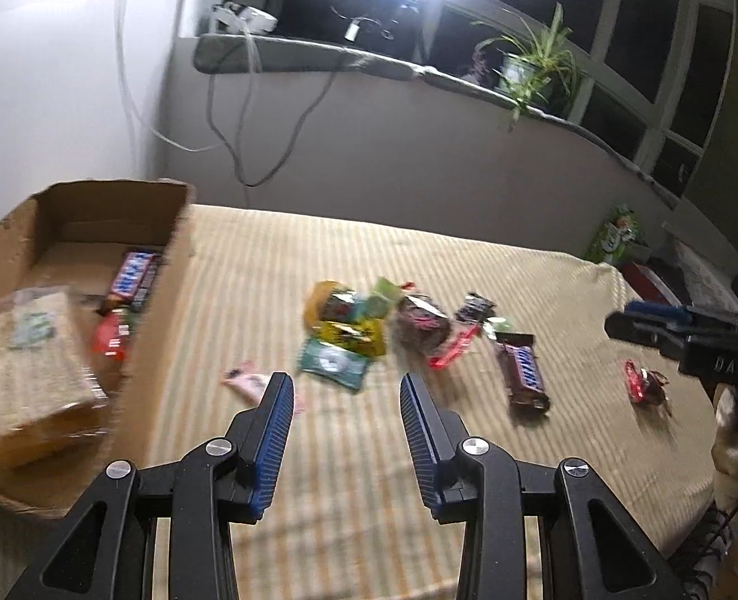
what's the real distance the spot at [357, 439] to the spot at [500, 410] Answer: roughly 4.4 inches
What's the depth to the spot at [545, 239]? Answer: roughly 34.6 inches
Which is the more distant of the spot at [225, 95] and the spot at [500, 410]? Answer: the spot at [225, 95]
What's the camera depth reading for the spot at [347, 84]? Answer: roughly 21.6 inches
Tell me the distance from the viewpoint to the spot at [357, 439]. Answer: roughly 7.4 inches
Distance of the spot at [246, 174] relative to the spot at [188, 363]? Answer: roughly 21.2 inches
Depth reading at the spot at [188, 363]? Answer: roughly 7.7 inches
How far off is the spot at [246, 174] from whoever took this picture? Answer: roughly 24.7 inches
